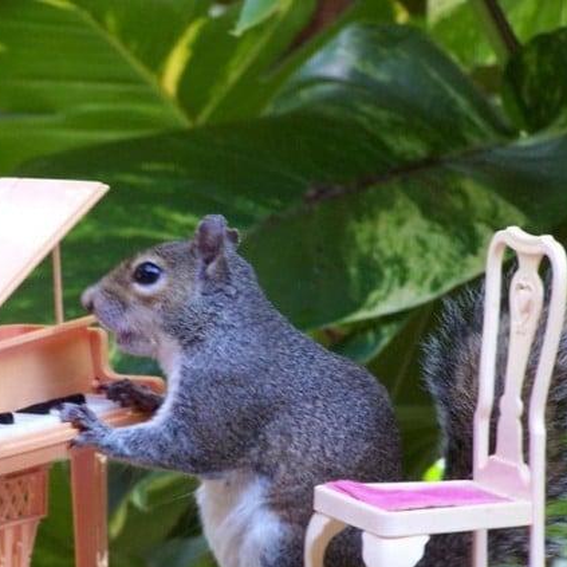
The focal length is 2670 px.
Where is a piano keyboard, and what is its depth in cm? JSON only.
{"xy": [44, 414], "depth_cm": 104.2}
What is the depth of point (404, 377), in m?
1.301
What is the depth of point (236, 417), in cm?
104.1
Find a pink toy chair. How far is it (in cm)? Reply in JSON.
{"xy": [460, 500], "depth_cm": 98.4}
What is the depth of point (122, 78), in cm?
140.1
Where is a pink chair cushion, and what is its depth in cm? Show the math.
Pixel: (417, 495)
Opposite edges: (327, 485), (507, 497)
Size in pixels = sqrt((507 - 327)**2 + (497 - 485)**2) = 180 px
Physical size ~ 6.7 cm
Depth = focal length * physical size / size in pixels = 2670 * 6.7 / 180 = 99.4 cm
